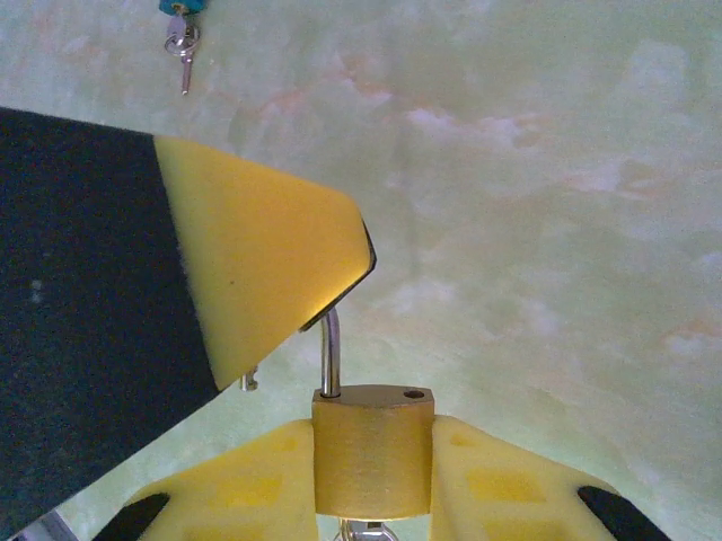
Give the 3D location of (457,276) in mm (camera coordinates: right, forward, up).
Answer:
(28, 131, -2)

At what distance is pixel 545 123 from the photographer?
0.118 metres

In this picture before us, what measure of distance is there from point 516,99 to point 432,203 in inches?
1.46

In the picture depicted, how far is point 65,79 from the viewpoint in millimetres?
257

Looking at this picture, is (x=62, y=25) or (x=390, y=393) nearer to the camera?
(x=390, y=393)

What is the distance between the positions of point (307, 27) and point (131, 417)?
153mm

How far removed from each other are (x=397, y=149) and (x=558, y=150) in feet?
0.160

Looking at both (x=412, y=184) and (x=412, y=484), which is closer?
(x=412, y=484)

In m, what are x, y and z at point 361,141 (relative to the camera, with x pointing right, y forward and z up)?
(-0.001, 0.149, 0.044)

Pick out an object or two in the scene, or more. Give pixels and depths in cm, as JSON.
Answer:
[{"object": "keys", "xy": [181, 46], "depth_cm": 19.3}, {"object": "table", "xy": [542, 169], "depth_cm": 11.9}, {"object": "shackle", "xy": [328, 354], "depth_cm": 8.8}]

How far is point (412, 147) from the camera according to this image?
13.9 centimetres

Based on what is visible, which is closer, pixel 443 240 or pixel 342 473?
pixel 342 473

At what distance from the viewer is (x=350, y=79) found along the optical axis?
152 mm

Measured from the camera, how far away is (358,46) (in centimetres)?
15.0

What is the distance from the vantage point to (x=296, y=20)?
0.165 metres

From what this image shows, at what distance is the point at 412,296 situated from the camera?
139mm

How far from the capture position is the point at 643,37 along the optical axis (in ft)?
0.349
